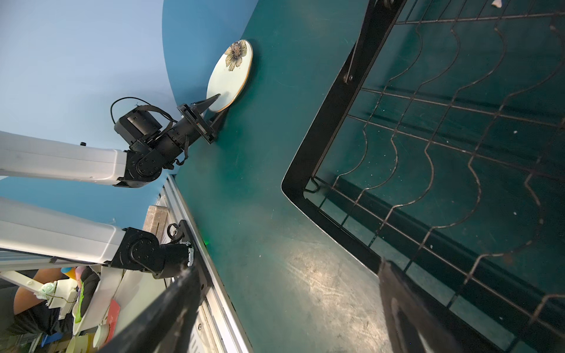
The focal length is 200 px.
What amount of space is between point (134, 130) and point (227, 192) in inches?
8.84

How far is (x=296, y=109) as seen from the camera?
14.40 inches

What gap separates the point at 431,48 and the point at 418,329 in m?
0.29

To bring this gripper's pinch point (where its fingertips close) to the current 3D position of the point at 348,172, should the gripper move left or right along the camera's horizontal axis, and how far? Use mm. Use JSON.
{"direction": "right", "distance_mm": 82}

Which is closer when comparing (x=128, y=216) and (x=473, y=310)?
(x=473, y=310)

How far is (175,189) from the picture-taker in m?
0.60

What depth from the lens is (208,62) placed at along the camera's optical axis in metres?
0.60

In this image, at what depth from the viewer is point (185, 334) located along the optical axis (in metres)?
0.09

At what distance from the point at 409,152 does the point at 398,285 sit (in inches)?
7.52

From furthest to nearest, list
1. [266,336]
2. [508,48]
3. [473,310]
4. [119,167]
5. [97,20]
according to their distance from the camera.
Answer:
[97,20] → [119,167] → [266,336] → [508,48] → [473,310]

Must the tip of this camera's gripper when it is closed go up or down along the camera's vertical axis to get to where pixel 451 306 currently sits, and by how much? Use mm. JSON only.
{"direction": "down", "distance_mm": 70}

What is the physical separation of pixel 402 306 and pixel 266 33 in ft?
1.86

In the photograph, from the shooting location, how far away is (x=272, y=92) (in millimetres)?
423

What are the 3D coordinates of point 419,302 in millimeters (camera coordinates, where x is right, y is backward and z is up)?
(46, -67, -44)

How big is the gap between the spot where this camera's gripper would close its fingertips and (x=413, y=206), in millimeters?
184

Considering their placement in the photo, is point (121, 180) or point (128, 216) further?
point (128, 216)

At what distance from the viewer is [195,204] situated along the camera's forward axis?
0.51 meters

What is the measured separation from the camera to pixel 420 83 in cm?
23.8

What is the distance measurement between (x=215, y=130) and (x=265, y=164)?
0.674 feet

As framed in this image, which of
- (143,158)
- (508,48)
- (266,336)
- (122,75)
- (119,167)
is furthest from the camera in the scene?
(122,75)

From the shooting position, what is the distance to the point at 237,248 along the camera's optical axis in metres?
0.37

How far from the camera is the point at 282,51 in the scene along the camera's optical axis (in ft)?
1.44

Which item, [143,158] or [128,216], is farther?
[128,216]

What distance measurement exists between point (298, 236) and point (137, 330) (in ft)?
0.81

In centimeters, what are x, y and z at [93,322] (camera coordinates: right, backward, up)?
(-63.2, -66.2, -50.2)

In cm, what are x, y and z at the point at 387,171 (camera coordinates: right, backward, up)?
(12.4, -23.8, -1.0)

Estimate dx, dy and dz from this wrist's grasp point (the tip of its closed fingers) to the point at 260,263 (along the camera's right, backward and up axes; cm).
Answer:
(-3.7, -23.5, -10.7)
